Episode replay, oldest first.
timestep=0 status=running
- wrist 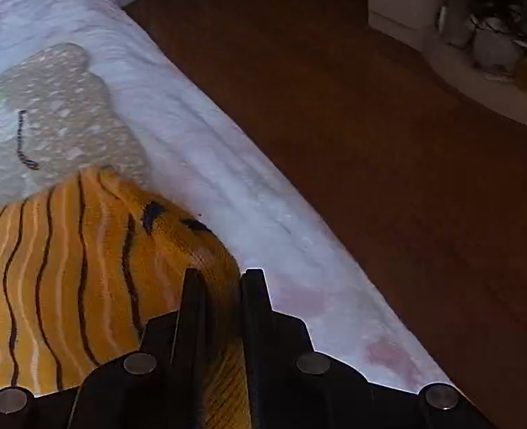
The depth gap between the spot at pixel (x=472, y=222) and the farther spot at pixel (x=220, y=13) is 0.99 meters.
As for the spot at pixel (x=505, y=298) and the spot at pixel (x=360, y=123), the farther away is the spot at pixel (x=360, y=123).
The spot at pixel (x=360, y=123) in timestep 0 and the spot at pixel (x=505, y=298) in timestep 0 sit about 0.68 meters from each other.
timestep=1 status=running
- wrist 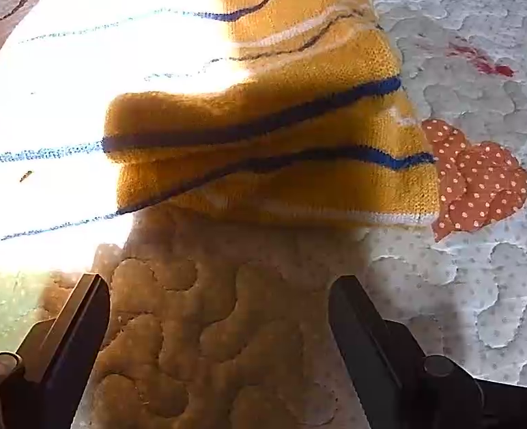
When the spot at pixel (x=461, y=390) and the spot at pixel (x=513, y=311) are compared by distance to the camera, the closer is the spot at pixel (x=461, y=390).
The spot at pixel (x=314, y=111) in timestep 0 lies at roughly 1.31 meters from the camera.
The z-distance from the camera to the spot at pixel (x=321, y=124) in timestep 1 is 0.13 meters.
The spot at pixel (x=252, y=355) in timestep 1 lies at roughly 0.13 meters from the camera.
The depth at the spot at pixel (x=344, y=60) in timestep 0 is 1.51 meters.
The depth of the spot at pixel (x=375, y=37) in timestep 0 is 1.61 meters.
